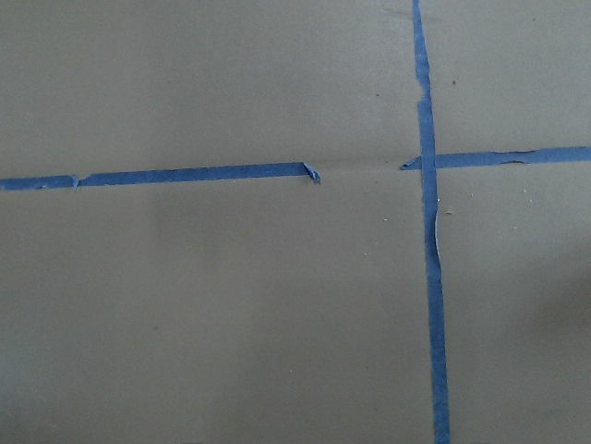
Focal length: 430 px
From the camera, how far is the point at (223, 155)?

Around 32.4 centimeters.

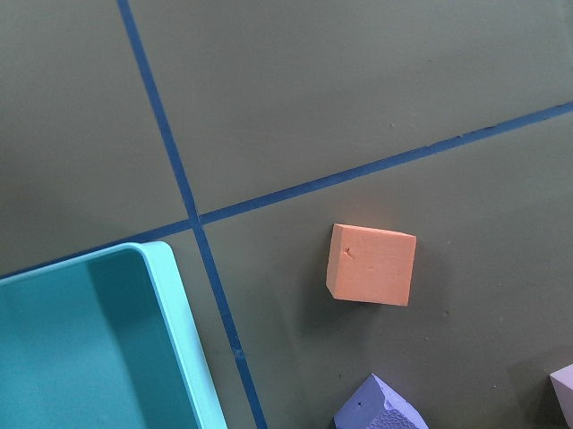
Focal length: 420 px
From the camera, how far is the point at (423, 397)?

Around 41.5 centimeters.

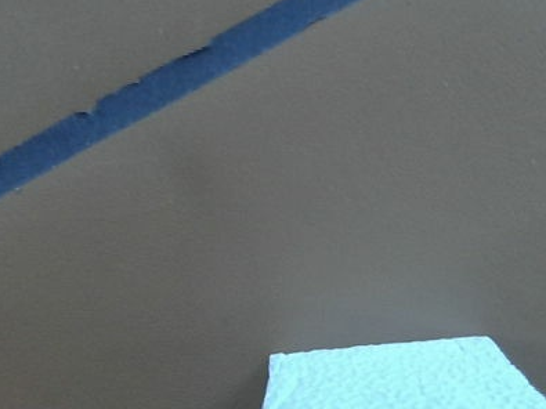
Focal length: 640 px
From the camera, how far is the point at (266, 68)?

Around 16.9 centimeters.

